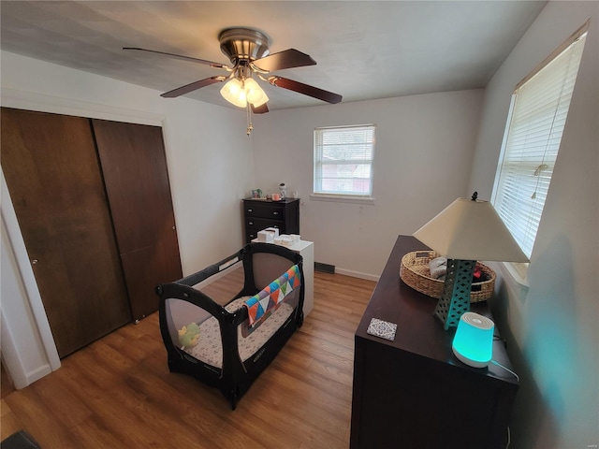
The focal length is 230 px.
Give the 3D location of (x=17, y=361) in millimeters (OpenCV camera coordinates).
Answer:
(-2015, 979, 1658)

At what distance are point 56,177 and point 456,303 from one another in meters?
2.78

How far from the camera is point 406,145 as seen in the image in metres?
2.78

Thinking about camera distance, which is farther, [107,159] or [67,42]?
[107,159]

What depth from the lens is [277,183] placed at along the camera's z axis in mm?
3674

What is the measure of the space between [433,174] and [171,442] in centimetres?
328

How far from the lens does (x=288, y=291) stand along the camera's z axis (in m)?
1.83

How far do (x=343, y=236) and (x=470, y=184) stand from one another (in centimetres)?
159

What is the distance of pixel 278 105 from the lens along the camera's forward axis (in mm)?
3066

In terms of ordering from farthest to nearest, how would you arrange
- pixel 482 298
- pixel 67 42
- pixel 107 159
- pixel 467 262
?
pixel 107 159 > pixel 67 42 > pixel 482 298 > pixel 467 262

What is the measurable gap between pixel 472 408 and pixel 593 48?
49.8 inches

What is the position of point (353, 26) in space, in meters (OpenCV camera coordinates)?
(0.29, -1.08, 1.26)

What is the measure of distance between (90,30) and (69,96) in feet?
2.76

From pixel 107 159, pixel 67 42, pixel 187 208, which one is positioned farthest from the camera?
pixel 187 208

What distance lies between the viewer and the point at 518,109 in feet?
4.77

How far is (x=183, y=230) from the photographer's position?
2.83 metres

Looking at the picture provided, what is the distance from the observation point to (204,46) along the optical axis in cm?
148

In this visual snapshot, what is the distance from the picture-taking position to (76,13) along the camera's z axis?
3.77 ft

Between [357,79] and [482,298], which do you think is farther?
[357,79]

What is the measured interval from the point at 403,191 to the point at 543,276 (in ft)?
7.06

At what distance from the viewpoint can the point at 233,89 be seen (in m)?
1.40

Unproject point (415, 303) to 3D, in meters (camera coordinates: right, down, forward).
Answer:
(0.59, 0.41, 1.19)

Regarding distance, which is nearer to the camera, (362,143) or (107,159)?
(107,159)
